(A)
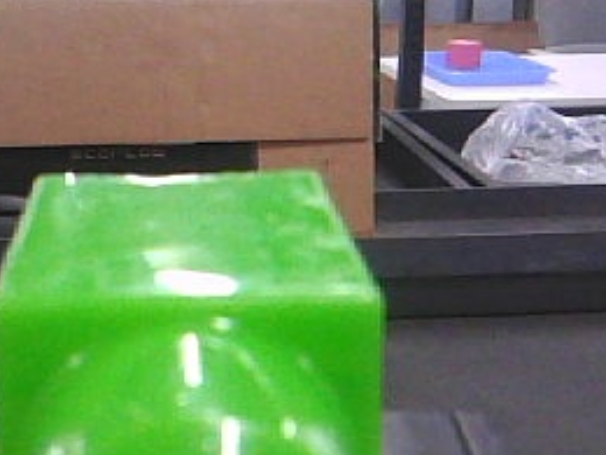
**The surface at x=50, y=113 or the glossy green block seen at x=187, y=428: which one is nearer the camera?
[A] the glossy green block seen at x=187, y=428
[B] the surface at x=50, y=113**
[A]

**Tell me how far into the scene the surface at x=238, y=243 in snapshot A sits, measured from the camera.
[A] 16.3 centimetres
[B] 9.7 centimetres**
[B]

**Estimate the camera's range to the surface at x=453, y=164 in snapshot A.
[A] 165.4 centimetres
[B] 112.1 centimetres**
[A]

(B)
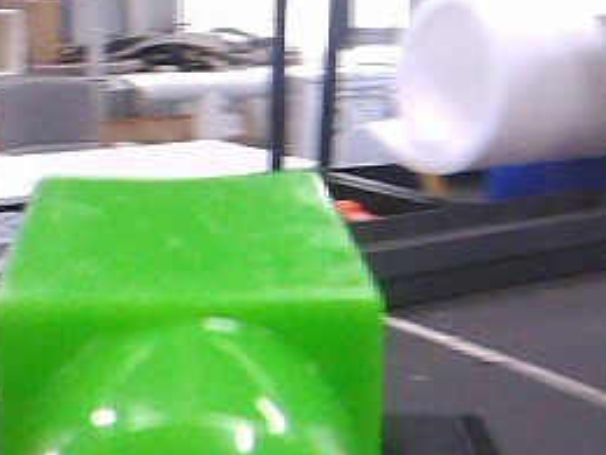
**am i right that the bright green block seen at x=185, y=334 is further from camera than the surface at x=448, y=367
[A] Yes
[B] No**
[B]

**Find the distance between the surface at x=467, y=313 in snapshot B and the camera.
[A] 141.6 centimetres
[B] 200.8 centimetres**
[A]

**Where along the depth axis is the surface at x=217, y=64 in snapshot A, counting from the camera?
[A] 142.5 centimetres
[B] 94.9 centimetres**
[B]

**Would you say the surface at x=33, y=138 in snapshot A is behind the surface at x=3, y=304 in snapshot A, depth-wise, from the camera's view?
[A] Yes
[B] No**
[A]

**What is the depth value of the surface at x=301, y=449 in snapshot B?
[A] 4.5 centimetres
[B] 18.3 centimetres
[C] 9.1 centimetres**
[C]

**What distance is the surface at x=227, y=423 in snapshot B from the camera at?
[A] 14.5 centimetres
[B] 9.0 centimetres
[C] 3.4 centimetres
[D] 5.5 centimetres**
[B]

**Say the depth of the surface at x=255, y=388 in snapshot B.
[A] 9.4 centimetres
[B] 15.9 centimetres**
[A]

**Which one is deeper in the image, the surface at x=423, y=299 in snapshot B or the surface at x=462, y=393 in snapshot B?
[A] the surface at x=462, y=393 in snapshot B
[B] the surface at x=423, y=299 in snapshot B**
[B]

